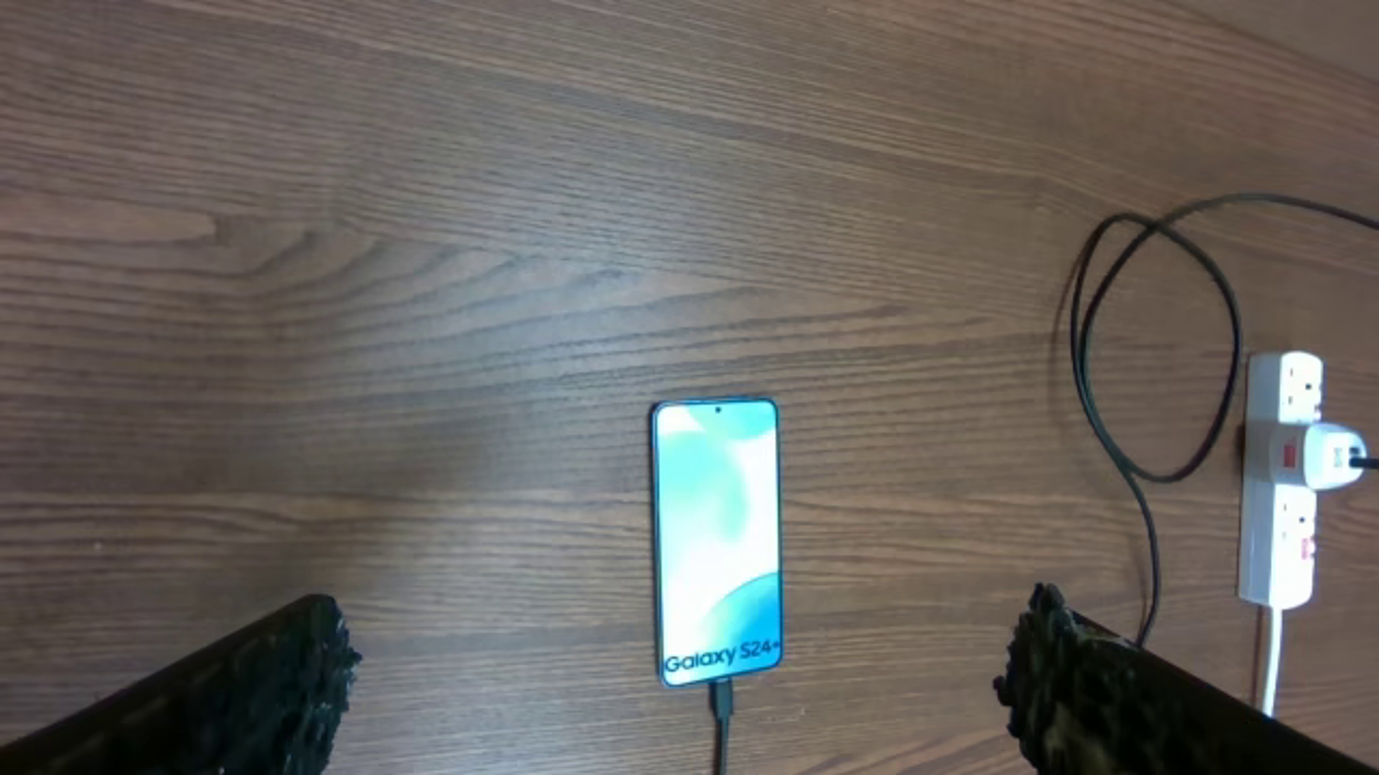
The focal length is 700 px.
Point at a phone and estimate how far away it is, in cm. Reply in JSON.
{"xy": [716, 444], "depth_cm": 39.1}
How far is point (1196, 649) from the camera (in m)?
0.56
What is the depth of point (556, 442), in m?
0.37
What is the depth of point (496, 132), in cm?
35.3
